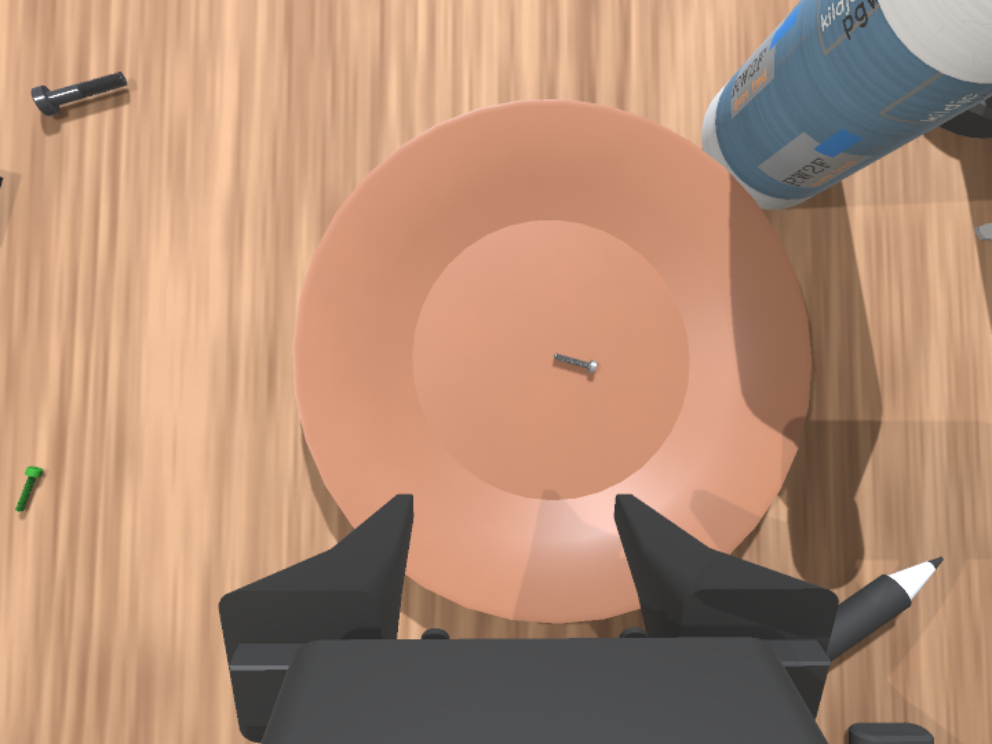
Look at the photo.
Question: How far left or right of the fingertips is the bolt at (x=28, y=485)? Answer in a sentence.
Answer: In the left-right direction, the bolt at (x=28, y=485) is displaced from the claw by 19.3 cm to the left.

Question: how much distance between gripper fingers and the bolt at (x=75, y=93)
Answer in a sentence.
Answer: Measured at the fingertips, my distance to the bolt at (x=75, y=93) is 25.5 cm.

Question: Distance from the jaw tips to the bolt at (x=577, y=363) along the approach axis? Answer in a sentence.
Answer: The approach-axis offset between the TCP and the bolt at (x=577, y=363) is 11.5 cm.

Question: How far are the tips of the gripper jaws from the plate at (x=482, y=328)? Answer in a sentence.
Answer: The plate sits 12.3 cm from the gripper's fingertips.

